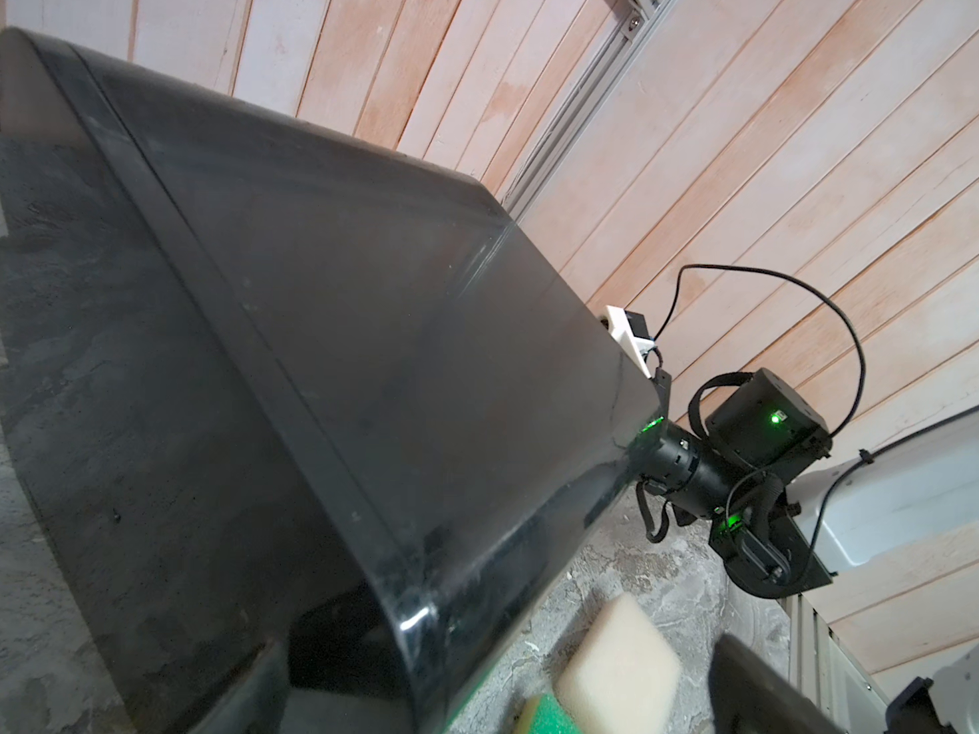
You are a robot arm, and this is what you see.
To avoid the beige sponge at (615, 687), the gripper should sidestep left.
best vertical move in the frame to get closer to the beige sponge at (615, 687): down
